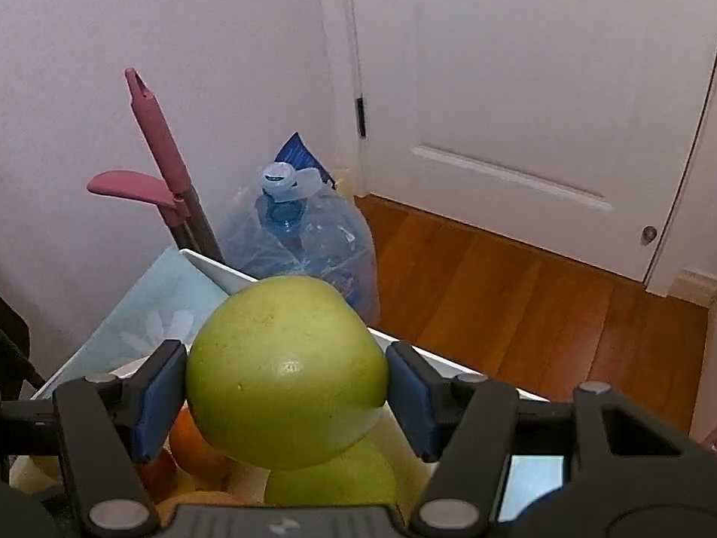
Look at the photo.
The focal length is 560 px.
Operator: What does the green apple measure across?
Robot: 5 centimetres.
